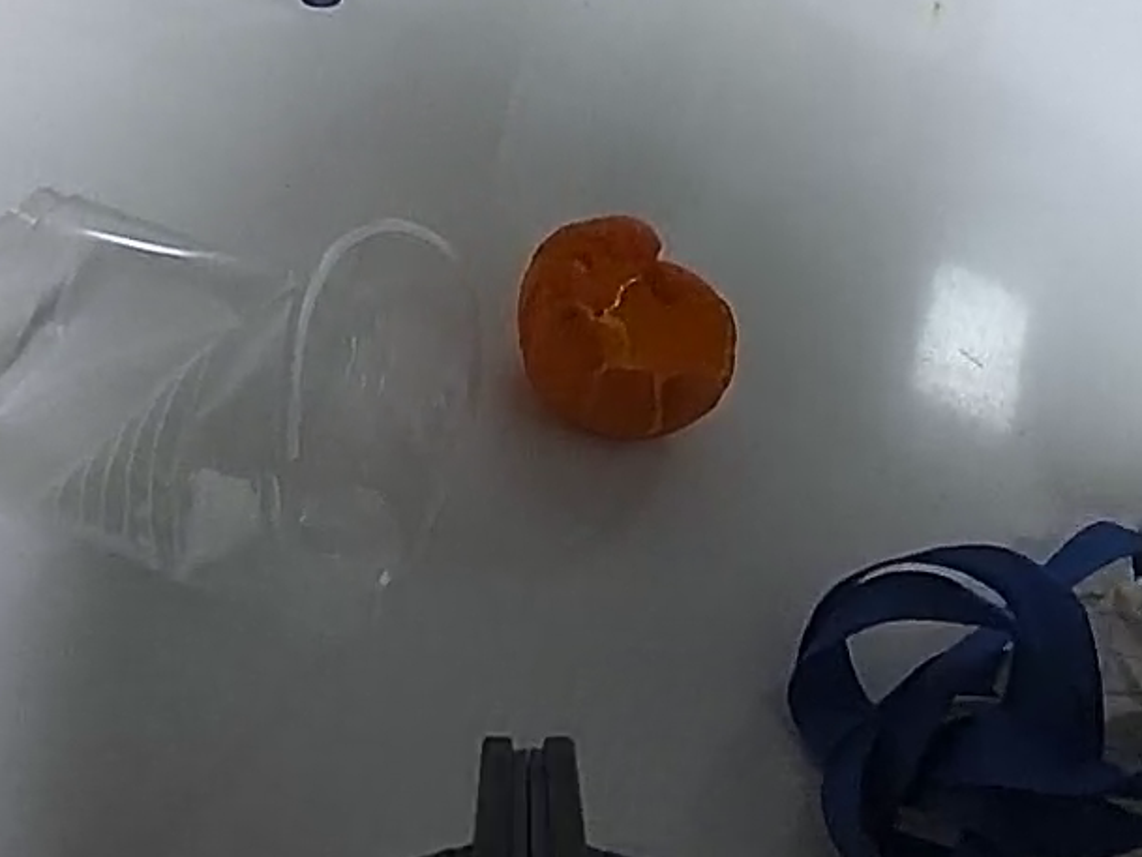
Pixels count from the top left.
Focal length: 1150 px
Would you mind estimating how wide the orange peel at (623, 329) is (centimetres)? roughly 4.6 centimetres
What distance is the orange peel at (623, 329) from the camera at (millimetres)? roughly 216 millimetres
